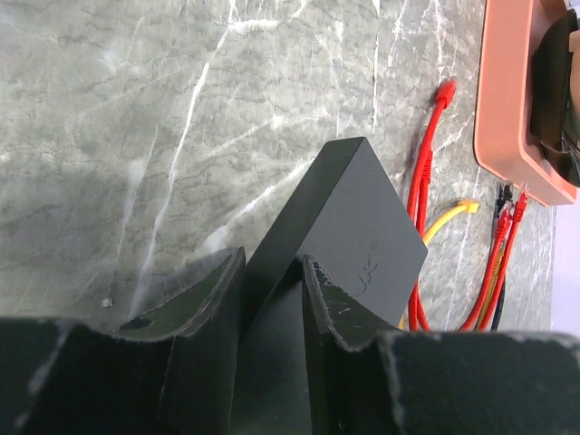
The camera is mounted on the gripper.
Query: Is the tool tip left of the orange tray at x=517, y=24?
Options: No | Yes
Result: Yes
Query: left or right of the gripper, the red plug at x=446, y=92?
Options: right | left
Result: right
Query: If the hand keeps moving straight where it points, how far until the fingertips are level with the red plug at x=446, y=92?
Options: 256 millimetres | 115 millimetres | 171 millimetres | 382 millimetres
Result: 171 millimetres
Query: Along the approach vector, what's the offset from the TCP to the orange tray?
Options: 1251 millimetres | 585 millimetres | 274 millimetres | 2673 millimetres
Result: 274 millimetres
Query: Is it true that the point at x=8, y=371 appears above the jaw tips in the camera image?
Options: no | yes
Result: no
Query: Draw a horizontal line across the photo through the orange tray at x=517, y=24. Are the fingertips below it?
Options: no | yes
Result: yes
